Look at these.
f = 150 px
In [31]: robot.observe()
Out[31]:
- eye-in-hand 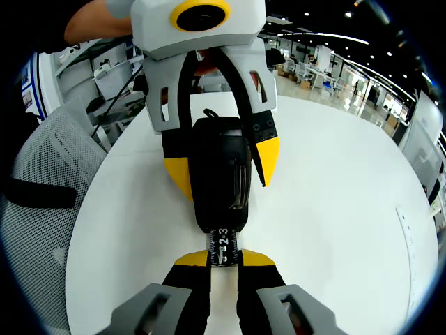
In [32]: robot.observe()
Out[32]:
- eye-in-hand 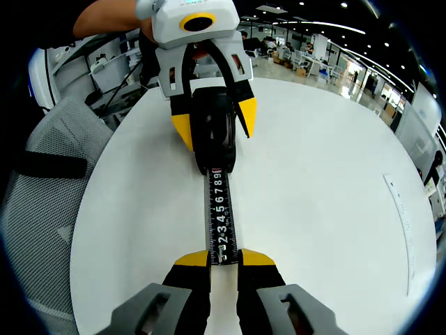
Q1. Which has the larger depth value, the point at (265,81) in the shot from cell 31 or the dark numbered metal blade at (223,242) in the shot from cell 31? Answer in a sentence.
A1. That would be the dark numbered metal blade at (223,242) in the shot from cell 31.

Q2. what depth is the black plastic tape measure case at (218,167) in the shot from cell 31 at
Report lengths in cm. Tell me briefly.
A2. Approximately 10 cm.

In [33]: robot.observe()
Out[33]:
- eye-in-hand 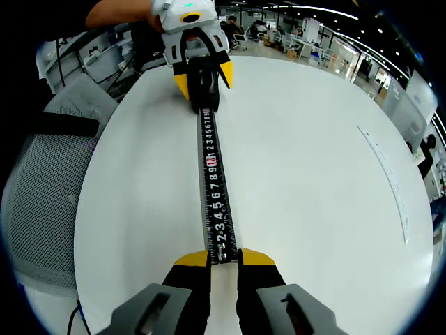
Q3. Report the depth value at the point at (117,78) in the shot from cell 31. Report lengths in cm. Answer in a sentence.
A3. That's 69 cm.

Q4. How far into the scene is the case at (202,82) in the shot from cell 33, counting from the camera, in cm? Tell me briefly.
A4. Roughly 18 cm.

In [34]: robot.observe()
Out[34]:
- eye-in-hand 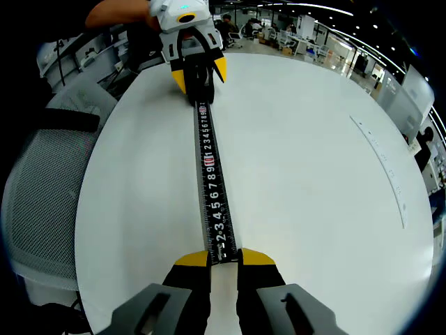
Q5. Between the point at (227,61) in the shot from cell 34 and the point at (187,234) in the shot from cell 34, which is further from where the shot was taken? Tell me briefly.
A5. Farther: the point at (227,61) in the shot from cell 34

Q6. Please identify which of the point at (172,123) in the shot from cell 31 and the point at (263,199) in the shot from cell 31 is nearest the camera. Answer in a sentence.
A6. The point at (172,123) in the shot from cell 31 is nearer the lens.

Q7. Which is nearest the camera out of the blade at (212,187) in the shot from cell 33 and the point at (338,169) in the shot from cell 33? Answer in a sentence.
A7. It's the blade at (212,187) in the shot from cell 33.

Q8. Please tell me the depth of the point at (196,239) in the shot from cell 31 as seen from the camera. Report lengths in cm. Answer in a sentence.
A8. It's 14 cm away.

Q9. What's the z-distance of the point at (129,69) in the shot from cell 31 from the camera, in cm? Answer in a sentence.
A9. It's roughly 72 cm from the lens.

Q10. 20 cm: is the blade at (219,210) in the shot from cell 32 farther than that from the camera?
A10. No

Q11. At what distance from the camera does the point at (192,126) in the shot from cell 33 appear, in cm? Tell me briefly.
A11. Looks like 21 cm.

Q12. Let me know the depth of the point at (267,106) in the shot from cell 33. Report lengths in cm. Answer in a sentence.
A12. The depth is 24 cm.

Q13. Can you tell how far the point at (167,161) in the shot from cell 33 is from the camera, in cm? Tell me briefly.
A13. About 18 cm.

